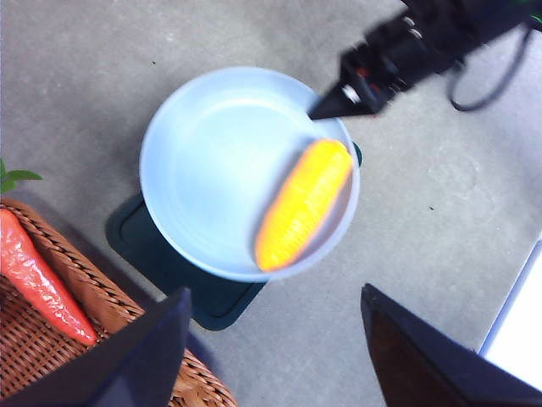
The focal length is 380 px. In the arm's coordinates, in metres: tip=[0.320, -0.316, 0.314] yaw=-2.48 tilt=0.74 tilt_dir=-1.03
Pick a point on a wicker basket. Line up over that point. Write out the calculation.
Wicker basket: pixel (51, 339)
Going straight down, the gripper lands at: (248, 336)
Gap right in the picture ≈ -0.182 m
Gap up in the picture ≈ -0.003 m
Picture right, in the arm's axes = (cos(yaw), sin(yaw)) = (cos(-2.48), sin(-2.48)) = (-0.789, -0.614)
Picture up, in the arm's axes = (-sin(yaw), cos(yaw)) = (0.614, -0.789)
Move = gap right * picture right + gap up * picture up = -0.182 * (-0.789, -0.614) + (-0.003) * (0.614, -0.789) = (0.142, 0.114) m
Goal = tip + move = (0.320, -0.316) + (0.142, 0.114) = (0.462, -0.202) m
Length of the move = sqrt(0.142^2 + 0.114^2) = 0.182 m
Lined up to begin with (within 0.02 m)? 0.182 >= 0.02, so no
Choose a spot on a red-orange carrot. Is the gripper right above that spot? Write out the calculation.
Red-orange carrot: pixel (38, 280)
Going straight down, the gripper lands at: (248, 336)
Gap right in the picture ≈ -0.181 m
Gap up in the picture ≈ 0.042 m
Picture right, in the arm's axes = (cos(yaw), sin(yaw)) = (cos(-2.48), sin(-2.48)) = (-0.789, -0.614)
Picture up, in the arm's axes = (-sin(yaw), cos(yaw)) = (0.614, -0.789)
Move = gap right * picture right + gap up * picture up = -0.181 * (-0.789, -0.614) + 0.042 * (0.614, -0.789) = (0.169, 0.078) m
Goal = tip + move = (0.320, -0.316) + (0.169, 0.078) = (0.489, -0.238) m
Length of the move = sqrt(0.169^2 + 0.078^2) = 0.186 m
Lined up (within 0.02 m)? 0.186 >= 0.02, so no
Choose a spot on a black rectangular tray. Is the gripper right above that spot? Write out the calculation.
Black rectangular tray: pixel (144, 246)
Going straight down, the gripper lands at: (248, 336)
Gap right in the picture ≈ -0.109 m
Gap up in the picture ≈ 0.088 m
Picture right, in the arm's axes = (cos(yaw), sin(yaw)) = (cos(-2.48), sin(-2.48)) = (-0.789, -0.614)
Picture up, in the arm's axes = (-sin(yaw), cos(yaw)) = (0.614, -0.789)
Move = gap right * picture right + gap up * picture up = -0.109 * (-0.789, -0.614) + 0.088 * (0.614, -0.789) = (0.140, -0.003) m
Goal = tip + move = (0.320, -0.316) + (0.140, -0.003) = (0.460, -0.319) m
Length of the move = sqrt(0.140^2 + (-0.003)^2) = 0.140 m
Lined up (within 0.02 m)? 0.140 >= 0.02, so no
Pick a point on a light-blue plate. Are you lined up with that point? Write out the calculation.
Light-blue plate: pixel (212, 162)
Going straight down, the gripper lands at: (248, 336)
Gap right in the picture ≈ -0.043 m
Gap up in the picture ≈ 0.169 m
Picture right, in the arm's axes = (cos(yaw), sin(yaw)) = (cos(-2.48), sin(-2.48)) = (-0.789, -0.614)
Picture up, in the arm's axes = (-sin(yaw), cos(yaw)) = (0.614, -0.789)
Move = gap right * picture right + gap up * picture up = -0.043 * (-0.789, -0.614) + 0.169 * (0.614, -0.789) = (0.138, -0.107) m
Goal = tip + move = (0.320, -0.316) + (0.138, -0.107) = (0.458, -0.423) m
Length of the move = sqrt(0.138^2 + (-0.107)^2) = 0.175 m
Lined up (within 0.02 m)? 0.175 >= 0.02, so no
